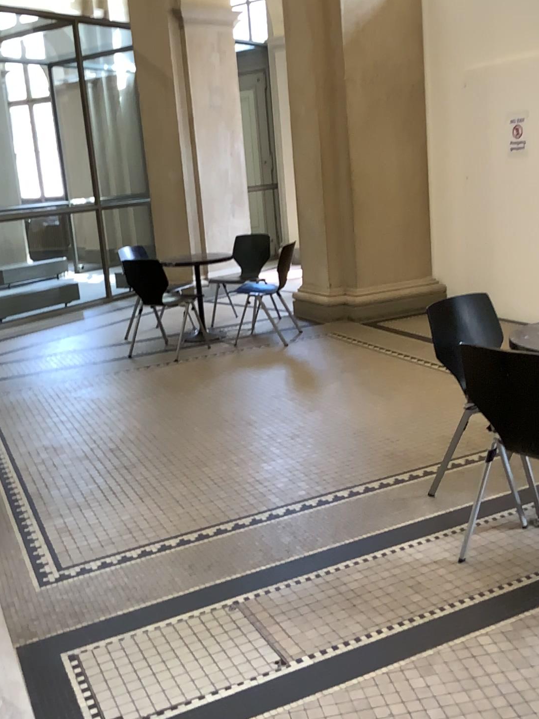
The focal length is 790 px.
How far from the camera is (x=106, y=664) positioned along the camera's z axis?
2.42 meters

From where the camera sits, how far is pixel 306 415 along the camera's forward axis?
4.56 meters

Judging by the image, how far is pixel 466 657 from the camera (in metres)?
2.33

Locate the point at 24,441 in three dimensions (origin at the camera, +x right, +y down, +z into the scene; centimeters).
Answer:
(-139, 47, 448)

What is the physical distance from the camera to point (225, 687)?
228 cm

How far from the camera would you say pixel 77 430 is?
4.63 m

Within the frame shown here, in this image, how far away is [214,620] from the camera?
8.56ft

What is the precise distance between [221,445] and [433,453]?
1097 millimetres

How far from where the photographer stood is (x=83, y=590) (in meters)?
2.86

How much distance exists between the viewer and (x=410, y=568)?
2831 millimetres

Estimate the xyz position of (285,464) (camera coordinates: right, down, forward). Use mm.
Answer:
(75, 509, 3895)

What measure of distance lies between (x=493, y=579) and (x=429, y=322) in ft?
3.64

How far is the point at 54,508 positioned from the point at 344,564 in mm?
1401

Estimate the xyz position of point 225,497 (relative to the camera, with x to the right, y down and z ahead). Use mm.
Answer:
(-198, 617, 3575)

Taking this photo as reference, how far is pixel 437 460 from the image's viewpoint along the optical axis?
3.79m
